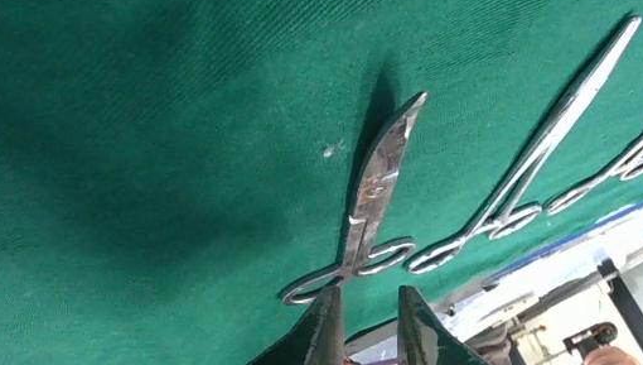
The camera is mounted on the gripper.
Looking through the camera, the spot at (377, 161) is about 4.7in away.
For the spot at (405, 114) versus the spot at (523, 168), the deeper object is the spot at (523, 168).
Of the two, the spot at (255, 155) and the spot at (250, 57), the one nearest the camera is the spot at (250, 57).
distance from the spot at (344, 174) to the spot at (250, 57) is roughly 2.1in
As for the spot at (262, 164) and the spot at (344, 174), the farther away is the spot at (344, 174).
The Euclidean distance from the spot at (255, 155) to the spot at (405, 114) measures 1.2in.
